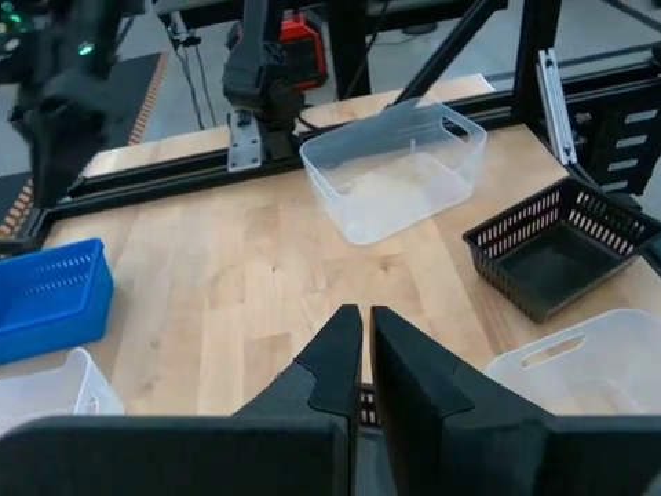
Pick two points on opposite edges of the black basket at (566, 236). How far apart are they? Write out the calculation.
Physical span ≈ 14.9 cm
Edge pixels: (493, 285), (616, 202)
Span in pixels = √((616 − 493)² + (285 − 202)²) = 148 px
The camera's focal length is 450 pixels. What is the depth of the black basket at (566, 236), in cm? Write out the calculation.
Distance = focal length × physical span / span in pixels = 450 × 14.9 / 148 = 45.3 cm
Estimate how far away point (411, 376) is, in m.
0.072
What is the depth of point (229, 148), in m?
0.687
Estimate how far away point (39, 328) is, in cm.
45.5
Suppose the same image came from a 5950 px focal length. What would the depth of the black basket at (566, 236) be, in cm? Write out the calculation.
Distance = focal length × physical span / span in pixels = 5950 × 14.9 / 148 = 599.0 cm
